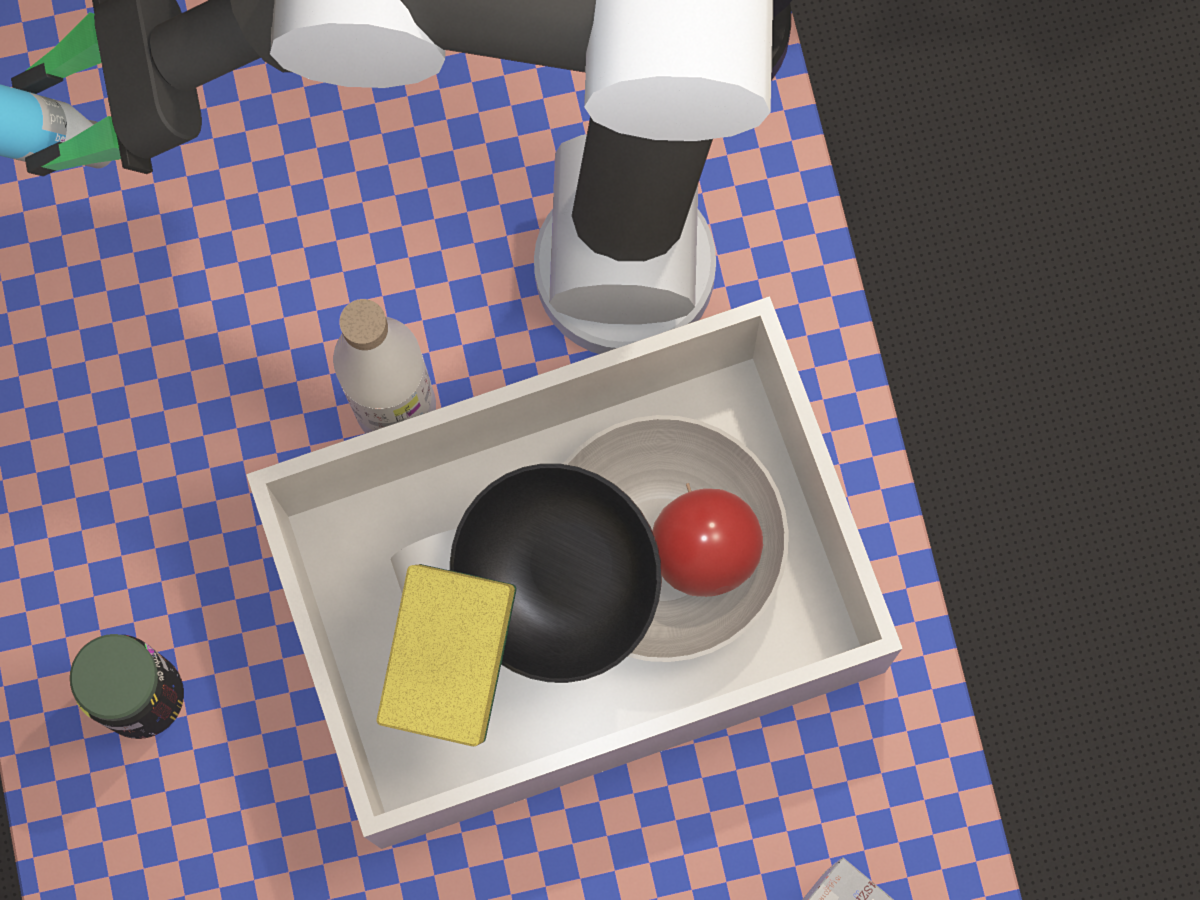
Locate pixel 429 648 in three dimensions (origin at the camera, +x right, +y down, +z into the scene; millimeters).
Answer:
(-114, 133, 1695)

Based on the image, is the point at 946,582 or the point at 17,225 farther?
the point at 946,582

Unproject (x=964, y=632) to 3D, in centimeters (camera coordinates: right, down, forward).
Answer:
(35.7, 17.9, 247.8)

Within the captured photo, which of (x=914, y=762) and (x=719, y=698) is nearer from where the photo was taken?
(x=719, y=698)

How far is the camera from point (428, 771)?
179.9cm

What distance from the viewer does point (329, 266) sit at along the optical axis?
6.186 feet

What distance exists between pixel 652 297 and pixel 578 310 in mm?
64

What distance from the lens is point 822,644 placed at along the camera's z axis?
1815 millimetres

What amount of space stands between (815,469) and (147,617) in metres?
0.496

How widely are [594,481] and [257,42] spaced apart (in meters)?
0.393

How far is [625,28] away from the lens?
1.353 meters

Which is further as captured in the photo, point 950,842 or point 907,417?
point 907,417

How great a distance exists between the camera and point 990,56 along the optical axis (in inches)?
102.73

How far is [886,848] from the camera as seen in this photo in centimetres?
178.5

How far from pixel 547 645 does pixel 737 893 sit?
0.743ft

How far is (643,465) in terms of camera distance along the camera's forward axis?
1.830 meters

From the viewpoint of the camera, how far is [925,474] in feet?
8.245
